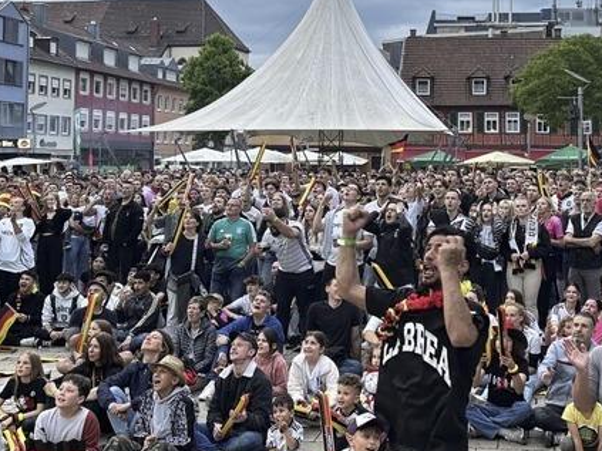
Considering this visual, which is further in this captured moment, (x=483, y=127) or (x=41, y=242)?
(x=483, y=127)

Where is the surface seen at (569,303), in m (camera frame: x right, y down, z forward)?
(2.80, 0.81, 11.01)

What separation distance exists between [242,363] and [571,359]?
417 cm

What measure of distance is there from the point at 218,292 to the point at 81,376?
16.4ft

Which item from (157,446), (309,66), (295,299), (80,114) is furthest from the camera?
(80,114)

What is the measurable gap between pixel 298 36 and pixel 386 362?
18882 mm

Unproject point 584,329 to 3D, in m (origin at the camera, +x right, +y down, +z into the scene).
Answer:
(2.30, 0.84, 8.61)

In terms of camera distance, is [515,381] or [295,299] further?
[295,299]

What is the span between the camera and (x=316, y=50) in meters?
21.6

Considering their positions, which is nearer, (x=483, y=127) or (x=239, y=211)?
(x=239, y=211)

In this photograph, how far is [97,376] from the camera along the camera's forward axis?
9.12 meters

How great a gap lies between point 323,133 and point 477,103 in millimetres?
49097

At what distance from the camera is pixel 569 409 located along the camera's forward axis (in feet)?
25.4

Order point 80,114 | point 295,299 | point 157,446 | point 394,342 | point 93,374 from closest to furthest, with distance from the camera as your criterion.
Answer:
point 394,342, point 157,446, point 93,374, point 295,299, point 80,114

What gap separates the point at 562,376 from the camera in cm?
912

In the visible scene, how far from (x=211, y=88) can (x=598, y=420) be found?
187ft

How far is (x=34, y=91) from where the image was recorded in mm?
65667

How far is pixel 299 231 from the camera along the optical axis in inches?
484

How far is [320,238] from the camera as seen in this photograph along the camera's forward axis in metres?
13.4

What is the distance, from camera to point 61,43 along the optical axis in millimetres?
70953

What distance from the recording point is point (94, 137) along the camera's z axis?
7213 cm

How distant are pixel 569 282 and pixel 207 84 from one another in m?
52.6

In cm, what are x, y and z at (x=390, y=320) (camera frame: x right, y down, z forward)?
(33, 35, 393)
